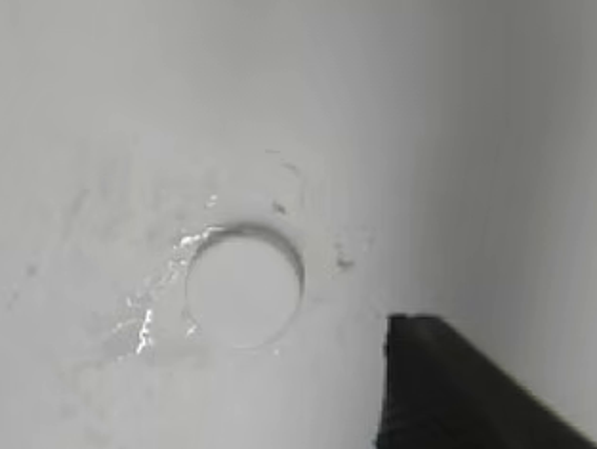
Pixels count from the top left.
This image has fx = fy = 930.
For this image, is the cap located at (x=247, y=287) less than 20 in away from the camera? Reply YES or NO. YES.
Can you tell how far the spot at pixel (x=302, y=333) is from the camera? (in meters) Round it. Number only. 0.33
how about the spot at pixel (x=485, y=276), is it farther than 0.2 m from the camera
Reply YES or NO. YES.
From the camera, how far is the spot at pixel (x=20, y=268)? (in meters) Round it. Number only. 0.32
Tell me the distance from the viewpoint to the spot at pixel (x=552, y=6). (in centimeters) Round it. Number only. 30
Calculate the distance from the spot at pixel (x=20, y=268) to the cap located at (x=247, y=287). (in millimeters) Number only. 81
